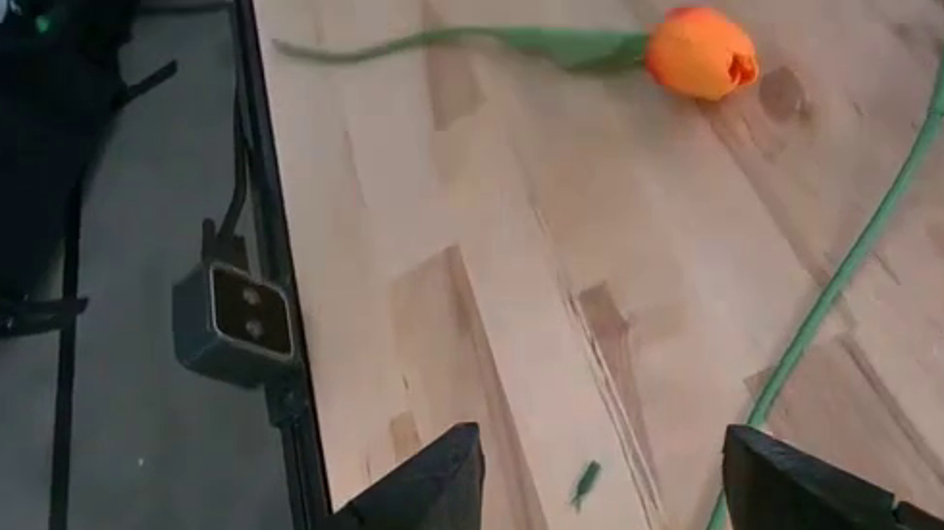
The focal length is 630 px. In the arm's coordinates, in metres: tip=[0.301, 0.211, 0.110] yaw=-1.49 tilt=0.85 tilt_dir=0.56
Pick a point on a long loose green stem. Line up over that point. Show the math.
Long loose green stem: pixel (844, 280)
Going straight down, the gripper lands at: (752, 513)
Offset right in the image: about 0.041 m
Offset up in the image: about 0.080 m
Image right, in the arm's axes = (cos(yaw), sin(yaw)) = (cos(-1.49), sin(-1.49)) = (0.081, -0.997)
Image up, in the arm's axes = (-sin(yaw), cos(yaw)) = (0.997, 0.081)
Move = offset right * image right + offset up * image up = 0.041 * (0.081, -0.997) + 0.080 * (0.997, 0.081) = (0.083, -0.034) m
Goal = tip + move = (0.301, 0.211) + (0.083, -0.034) = (0.384, 0.177) m
Distance to move = sqrt(0.083^2 + (-0.034)^2) = 0.090 m
Lined up to begin with (within 0.02 m)? 0.090 >= 0.02, so no
